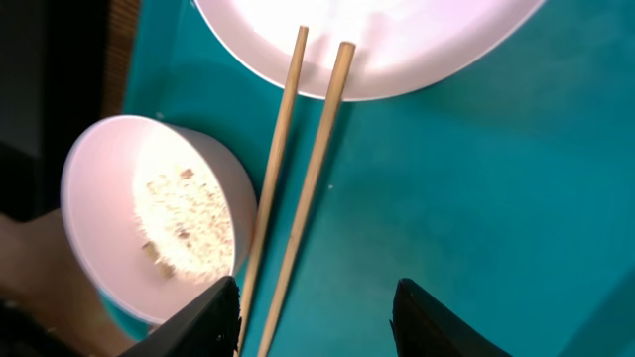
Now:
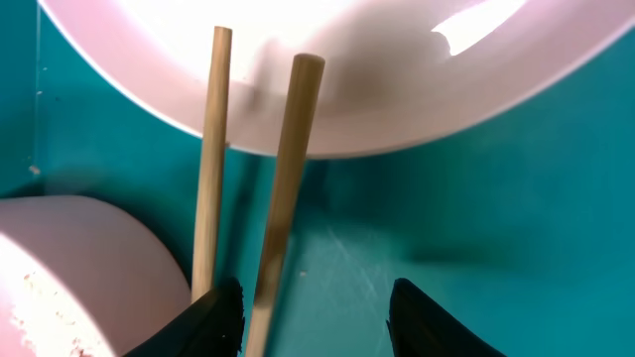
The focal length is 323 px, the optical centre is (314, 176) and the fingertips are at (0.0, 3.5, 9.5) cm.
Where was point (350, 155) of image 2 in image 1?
[365, 98]
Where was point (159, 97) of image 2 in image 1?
[260, 65]
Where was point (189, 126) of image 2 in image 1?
[276, 81]
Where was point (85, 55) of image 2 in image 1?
[222, 37]
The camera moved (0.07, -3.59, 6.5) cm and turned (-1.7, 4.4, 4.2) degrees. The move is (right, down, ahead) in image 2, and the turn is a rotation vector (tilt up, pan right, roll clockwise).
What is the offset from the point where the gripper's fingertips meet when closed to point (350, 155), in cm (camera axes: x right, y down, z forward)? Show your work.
In image 1: (365, 98)
Lens distortion: small
Corrected for the turn = (365, 98) rotated by (1.7, -4.4, -4.2) degrees = (334, 86)
Shift in y = 86 - 155 = -69 px
Pixels from centre = 86 - 176 = -90 px
Depth = (focal length × move down - pixels from centre × move ahead) / shift = (323 × (-3.59) - (-90) × 6.5) / (-69) = (-1159.57 - (-585)) / (-69) = -574.57 / (-69) = 8.3 cm
Right of the camera = (x - centre x) × depth / focal length = (350 - 314) × 8.3 / 323 = 0.9 cm
Down from the camera = (y - centre y) × depth / focal length = (155 - 176) × 8.3 / 323 = -0.5 cm
Offset = (right, down, depth) - fingertips = (0.9, -0.5, 8.3) - (0.0, 3.5, 9.5) = (0.9, -4.0, -1.2) cm
Would closing now pinch that exact spot? no
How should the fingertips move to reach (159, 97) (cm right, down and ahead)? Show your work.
In image 1: (260, 65)
Lens distortion: small
Corrected for the turn = (260, 65) rotated by (1.7, -4.4, -4.2) degrees = (225, 57)
Shift in x = 225 - 159 = 66 px
Pixels from centre = 225 - 314 = -89 px
Depth = (focal length × move right - pixels from centre × move ahead) / shift = (323 × 0.07 - (-89) × 6.5) / 66 = (22.61 - (-578.5)) / 66 = 601.11 / 66 = 9.1 cm
Right of the camera = (x - centre x) × depth / focal length = (159 - 314) × 9.1 / 323 = -4.4 cm
Down from the camera = (y - centre y) × depth / focal length = (97 - 176) × 9.1 / 323 = -2.2 cm
Offset = (right, down, depth) - fingertips = (-4.4, -2.2, 9.1) - (0.0, 3.5, 9.5) = (-4.4, -5.7, -0.4) cm
Would closing now pinch that exact spot? no
